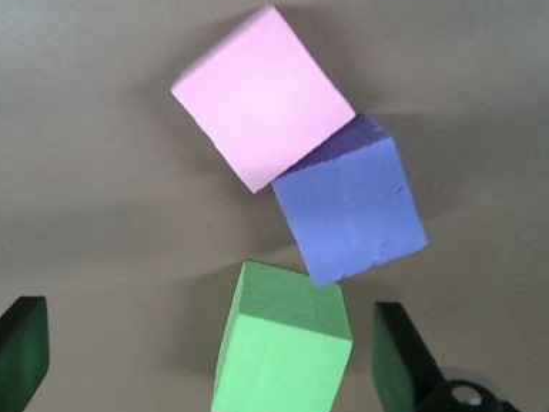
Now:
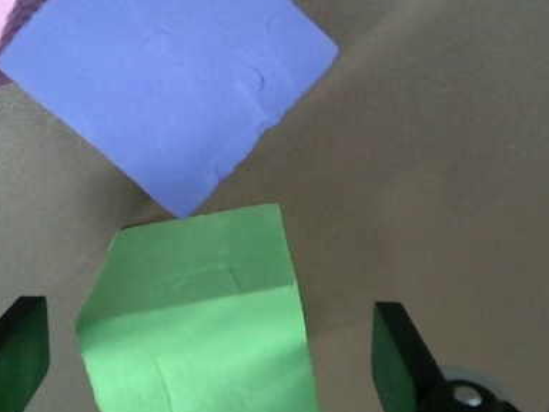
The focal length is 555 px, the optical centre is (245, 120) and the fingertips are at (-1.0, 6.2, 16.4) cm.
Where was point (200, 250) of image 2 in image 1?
[298, 296]
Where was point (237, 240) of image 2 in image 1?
[319, 299]
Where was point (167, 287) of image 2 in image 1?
[283, 312]
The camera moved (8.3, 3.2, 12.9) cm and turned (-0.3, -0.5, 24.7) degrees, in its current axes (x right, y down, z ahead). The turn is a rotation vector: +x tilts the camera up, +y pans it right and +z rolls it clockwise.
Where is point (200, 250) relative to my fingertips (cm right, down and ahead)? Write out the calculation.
Same point in image 1: (298, 296)
Lens distortion: small
Corrected for the turn = (298, 296) rotated by (0.3, 0.5, -24.7) degrees = (371, 254)
Shift in x = 371 − 200 = 171 px
Pixels from centre = 371 − 245 = 126 px
Depth = (focal length × move right − pixels from centre × move ahead) ÷ shift = (555 × 8.3 − 126 × 12.9) ÷ 171 = (4606.5 − 1625.4) ÷ 171 = 2981.1 ÷ 171 = 17.4 cm
Right of the camera = (x − centre x) × depth ÷ focal length = (200 − 245) × 17.4 ÷ 555 = -1.4 cm
Down from the camera = (y − centre y) × depth ÷ focal length = (250 − 120) × 17.4 ÷ 555 = 4.1 cm
From the fingertips = (right, down, depth) − fingertips = (-1.4, 4.1, 17.4) − (-1.0, 6.2, 16.4) = (-0.4, -2.1, 1.0) cm
Between the fingers? no
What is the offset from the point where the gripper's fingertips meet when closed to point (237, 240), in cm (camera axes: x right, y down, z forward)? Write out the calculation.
Same point in image 1: (319, 299)
Lens distortion: small
Corrected for the turn = (319, 299) rotated by (0.3, 0.5, -24.7) degrees = (391, 248)
Shift in x = 391 − 237 = 154 px
Pixels from centre = 391 − 245 = 146 px
Depth = (focal length × move right − pixels from centre × move ahead) ÷ shift = (555 × 8.3 − 146 × 12.9) ÷ 154 = (4606.5 − 1883.4) ÷ 154 = 2723.1 ÷ 154 = 17.7 cm
Right of the camera = (x − centre x) × depth ÷ focal length = (237 − 245) × 17.7 ÷ 555 = -0.3 cm
Down from the camera = (y − centre y) × depth ÷ focal length = (240 − 120) × 17.7 ÷ 555 = 3.8 cm
From the fingertips = (right, down, depth) − fingertips = (-0.3, 3.8, 17.7) − (-1.0, 6.2, 16.4) = (0.7, -2.4, 1.3) cm
Between the fingers? no
